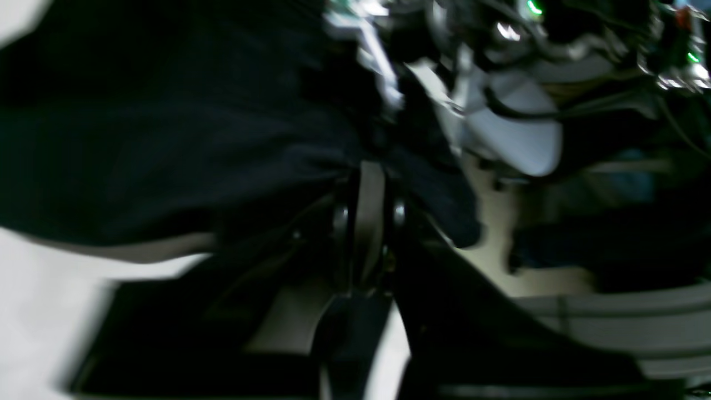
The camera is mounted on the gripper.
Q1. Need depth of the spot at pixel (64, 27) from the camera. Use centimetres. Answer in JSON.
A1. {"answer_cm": 22.1}

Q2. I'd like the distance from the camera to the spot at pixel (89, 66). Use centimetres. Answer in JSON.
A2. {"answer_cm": 22.4}

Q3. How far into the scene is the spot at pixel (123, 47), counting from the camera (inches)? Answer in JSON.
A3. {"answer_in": 9.4}

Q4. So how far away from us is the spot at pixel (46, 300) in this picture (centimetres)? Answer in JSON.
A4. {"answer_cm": 18.5}

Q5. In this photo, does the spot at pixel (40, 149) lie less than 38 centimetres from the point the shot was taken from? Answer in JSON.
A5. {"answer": true}

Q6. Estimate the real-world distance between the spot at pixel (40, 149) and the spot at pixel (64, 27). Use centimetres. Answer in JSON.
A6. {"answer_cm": 9.8}

